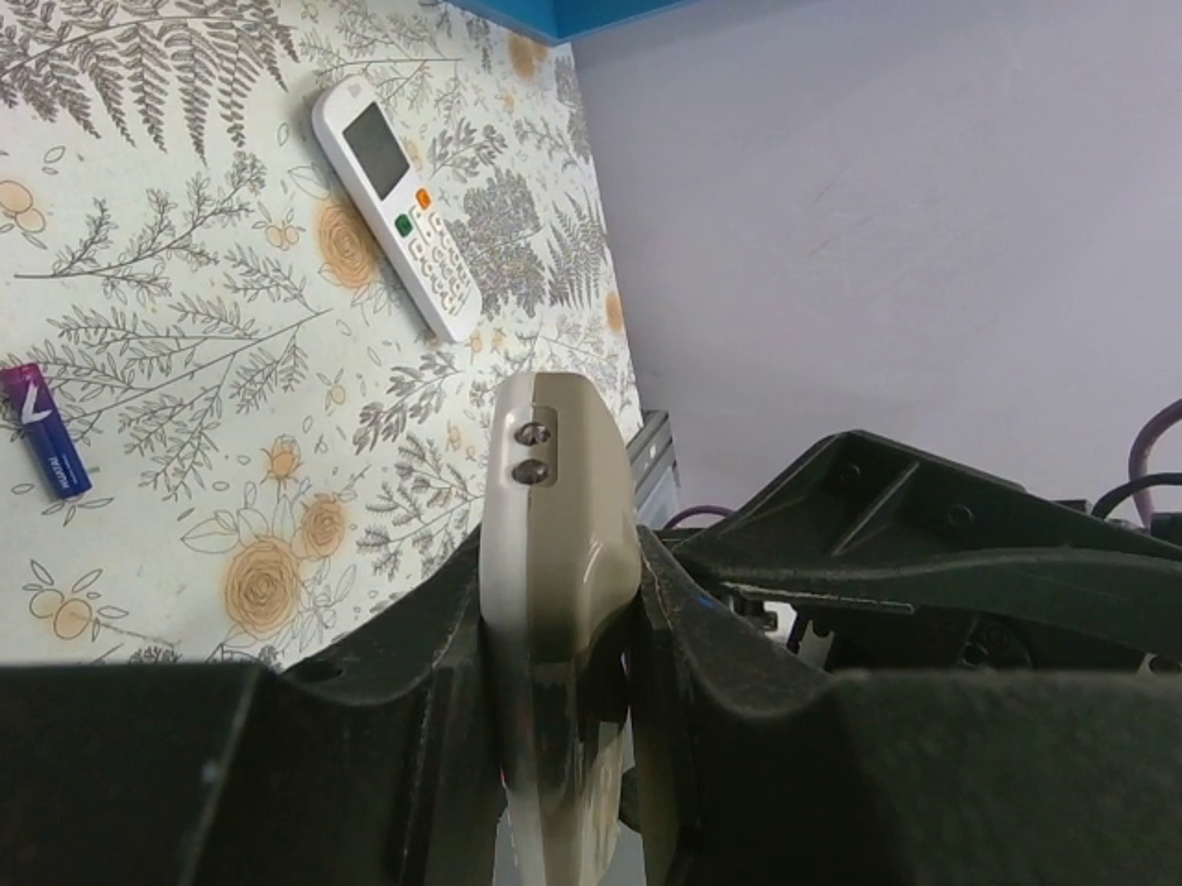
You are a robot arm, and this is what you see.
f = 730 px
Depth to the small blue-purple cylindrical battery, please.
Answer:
about 22.6 cm
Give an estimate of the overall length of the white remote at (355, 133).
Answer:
about 14.2 cm
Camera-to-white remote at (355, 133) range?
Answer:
about 34.2 cm
